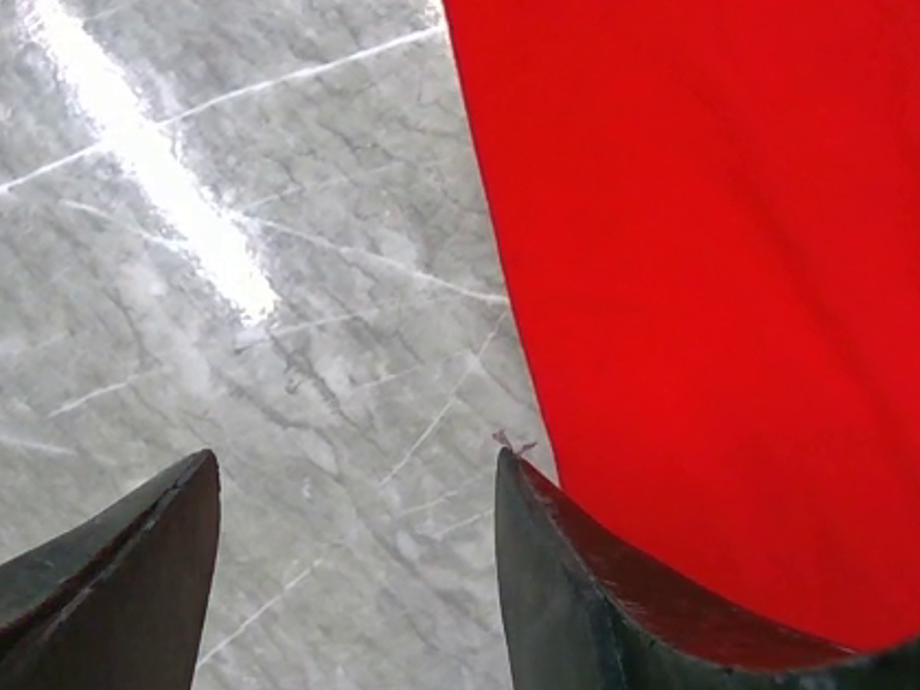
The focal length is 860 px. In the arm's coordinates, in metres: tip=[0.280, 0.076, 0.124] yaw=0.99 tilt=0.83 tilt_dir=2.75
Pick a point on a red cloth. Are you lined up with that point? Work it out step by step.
Red cloth: pixel (759, 178)
Going straight down, the gripper lands at: (448, 407)
Gap right in the picture ≈ 0.085 m
Gap up in the picture ≈ 0.064 m
Picture right, in the arm's axes = (cos(yaw), sin(yaw)) = (cos(0.99), sin(0.99)) = (0.549, 0.836)
Picture up, in the arm's axes = (-sin(yaw), cos(yaw)) = (-0.836, 0.549)
Move = gap right · picture right + gap up · picture up = 0.085 · (0.549, 0.836) + 0.064 · (-0.836, 0.549) = (-0.007, 0.106) m
Goal = tip + move = (0.280, 0.076) + (-0.007, 0.106) = (0.273, 0.182) m
Length of the move = √((-0.007)² + 0.106²) = 0.106 m
Lined up (within 0.02 m)? 0.106 ≥ 0.02, so no
